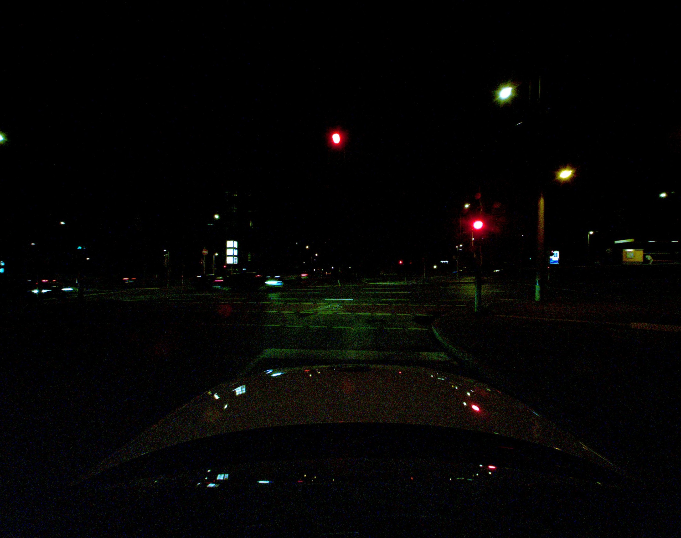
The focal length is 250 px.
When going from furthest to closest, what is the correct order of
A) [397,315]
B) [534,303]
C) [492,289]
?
[492,289] → [534,303] → [397,315]

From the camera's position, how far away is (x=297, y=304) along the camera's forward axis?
446 inches

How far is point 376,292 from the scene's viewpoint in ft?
54.7

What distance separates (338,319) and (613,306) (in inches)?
370

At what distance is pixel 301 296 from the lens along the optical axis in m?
14.7

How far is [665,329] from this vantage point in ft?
18.4

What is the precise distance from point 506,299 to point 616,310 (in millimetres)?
5003

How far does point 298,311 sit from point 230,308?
2.97 meters

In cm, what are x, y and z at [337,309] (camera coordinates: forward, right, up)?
(1005, -31, -162)

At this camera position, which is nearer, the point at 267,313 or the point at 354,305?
the point at 267,313

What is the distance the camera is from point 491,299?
42.3 ft

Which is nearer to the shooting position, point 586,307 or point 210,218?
point 586,307

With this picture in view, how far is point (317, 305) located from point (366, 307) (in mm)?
2207

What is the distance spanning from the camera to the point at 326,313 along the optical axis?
911cm

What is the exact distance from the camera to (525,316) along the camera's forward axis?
778 cm

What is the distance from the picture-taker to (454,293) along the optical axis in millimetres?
15695

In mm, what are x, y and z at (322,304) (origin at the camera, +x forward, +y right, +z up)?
(11455, -1033, -1641)

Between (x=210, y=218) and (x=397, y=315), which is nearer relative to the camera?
(x=397, y=315)

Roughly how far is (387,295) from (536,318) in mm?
8500

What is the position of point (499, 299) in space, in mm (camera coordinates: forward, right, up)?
(13073, 7915, -1610)

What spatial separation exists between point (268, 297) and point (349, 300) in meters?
4.92

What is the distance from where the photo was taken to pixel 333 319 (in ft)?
26.1

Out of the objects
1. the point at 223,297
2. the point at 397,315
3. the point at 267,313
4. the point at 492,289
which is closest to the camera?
the point at 397,315
